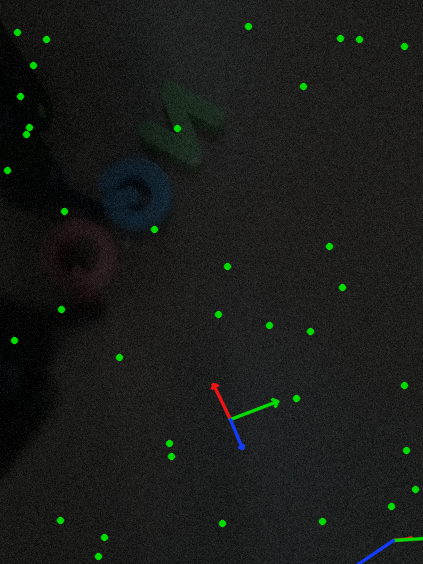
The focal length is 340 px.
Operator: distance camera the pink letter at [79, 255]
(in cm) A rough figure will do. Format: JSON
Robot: {"estimate_cm": 16}
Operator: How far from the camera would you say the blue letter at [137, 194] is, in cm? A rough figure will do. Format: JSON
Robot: {"estimate_cm": 15}
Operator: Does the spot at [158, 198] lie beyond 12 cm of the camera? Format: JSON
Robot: {"estimate": true}
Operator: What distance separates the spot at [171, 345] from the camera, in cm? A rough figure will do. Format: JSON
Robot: {"estimate_cm": 16}
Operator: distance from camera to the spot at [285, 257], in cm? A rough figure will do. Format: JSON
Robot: {"estimate_cm": 16}
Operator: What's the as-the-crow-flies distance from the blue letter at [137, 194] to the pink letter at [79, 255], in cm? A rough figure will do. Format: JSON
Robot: {"estimate_cm": 4}
